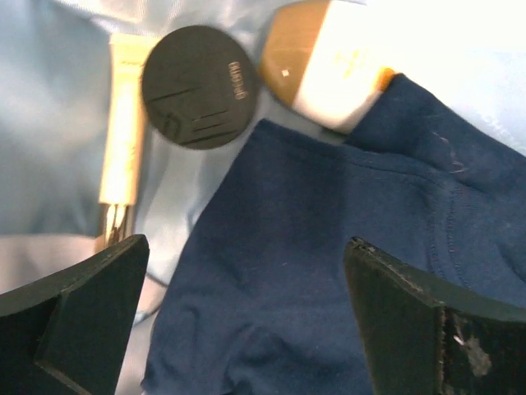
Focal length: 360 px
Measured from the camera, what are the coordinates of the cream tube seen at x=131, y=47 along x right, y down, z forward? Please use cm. [-6.5, -8.6, 19.6]
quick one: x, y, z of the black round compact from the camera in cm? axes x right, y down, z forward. [-2.4, -6.0, 18.1]
